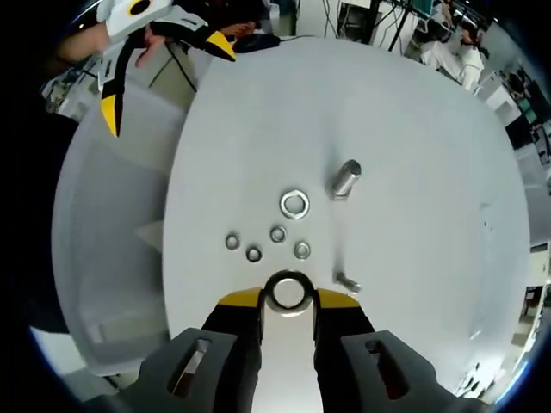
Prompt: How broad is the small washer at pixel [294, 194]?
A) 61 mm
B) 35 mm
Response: B

